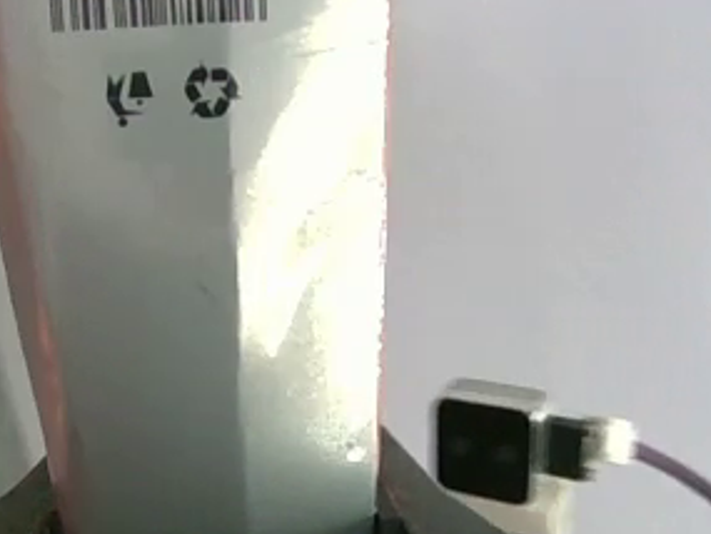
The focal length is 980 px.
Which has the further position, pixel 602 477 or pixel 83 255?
pixel 602 477

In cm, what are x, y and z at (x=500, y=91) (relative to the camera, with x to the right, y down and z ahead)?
(10.5, -13.0, 75.0)

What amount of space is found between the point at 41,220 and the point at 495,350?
2.316 feet

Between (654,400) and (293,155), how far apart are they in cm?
74.3

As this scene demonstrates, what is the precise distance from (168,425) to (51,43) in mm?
37

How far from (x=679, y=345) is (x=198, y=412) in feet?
2.413

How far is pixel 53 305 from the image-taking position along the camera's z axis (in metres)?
0.089

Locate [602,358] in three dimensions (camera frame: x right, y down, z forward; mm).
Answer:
(188, 71, 779)

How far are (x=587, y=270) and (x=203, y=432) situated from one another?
2.303 feet

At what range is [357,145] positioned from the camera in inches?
3.61

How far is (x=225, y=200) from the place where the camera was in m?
0.087

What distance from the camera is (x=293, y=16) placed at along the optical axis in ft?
0.281

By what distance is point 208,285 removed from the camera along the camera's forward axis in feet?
0.293

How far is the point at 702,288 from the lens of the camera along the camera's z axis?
773 millimetres

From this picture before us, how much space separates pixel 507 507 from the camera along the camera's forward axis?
393 millimetres

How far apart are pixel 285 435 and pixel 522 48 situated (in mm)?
686

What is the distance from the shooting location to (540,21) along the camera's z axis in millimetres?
745

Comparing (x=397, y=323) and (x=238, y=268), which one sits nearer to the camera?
(x=238, y=268)

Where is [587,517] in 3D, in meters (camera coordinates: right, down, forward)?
(0.183, 0.200, 0.796)

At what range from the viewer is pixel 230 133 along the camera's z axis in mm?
86
